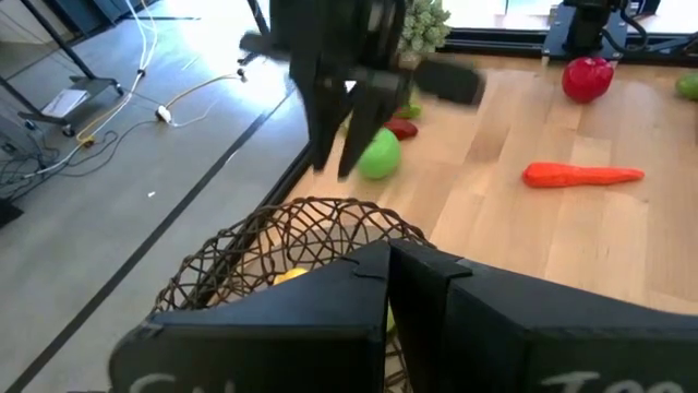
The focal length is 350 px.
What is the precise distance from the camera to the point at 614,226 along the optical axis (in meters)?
0.45

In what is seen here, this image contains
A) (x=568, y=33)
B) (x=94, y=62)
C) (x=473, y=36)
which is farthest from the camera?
(x=94, y=62)

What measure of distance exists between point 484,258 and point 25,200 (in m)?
2.96

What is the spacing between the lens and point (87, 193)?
2.21 m

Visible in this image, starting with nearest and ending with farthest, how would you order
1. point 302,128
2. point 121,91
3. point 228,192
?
point 228,192 < point 302,128 < point 121,91

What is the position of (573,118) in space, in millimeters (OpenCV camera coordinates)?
(379, -137, 597)

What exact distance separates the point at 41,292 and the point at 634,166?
2341mm

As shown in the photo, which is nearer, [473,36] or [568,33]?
[568,33]

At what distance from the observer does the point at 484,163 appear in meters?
0.56

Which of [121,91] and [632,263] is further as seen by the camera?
[121,91]

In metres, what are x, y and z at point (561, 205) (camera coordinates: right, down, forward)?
(0.289, 0.010, 0.483)

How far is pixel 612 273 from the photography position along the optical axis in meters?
0.41

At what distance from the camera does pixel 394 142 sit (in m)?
0.56

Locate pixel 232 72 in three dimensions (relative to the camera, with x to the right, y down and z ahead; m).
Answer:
(-1.012, -1.077, 3.006)

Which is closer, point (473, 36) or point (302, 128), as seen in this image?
point (473, 36)

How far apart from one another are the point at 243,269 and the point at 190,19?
4.49 meters

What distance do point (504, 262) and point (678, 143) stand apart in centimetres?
34.7

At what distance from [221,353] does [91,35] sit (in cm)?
539.6

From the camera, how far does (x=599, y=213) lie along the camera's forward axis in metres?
0.47

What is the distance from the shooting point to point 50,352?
4.862 ft

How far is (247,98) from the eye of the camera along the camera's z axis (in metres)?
2.67

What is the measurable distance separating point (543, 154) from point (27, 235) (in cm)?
267.0

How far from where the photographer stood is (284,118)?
240.4 centimetres
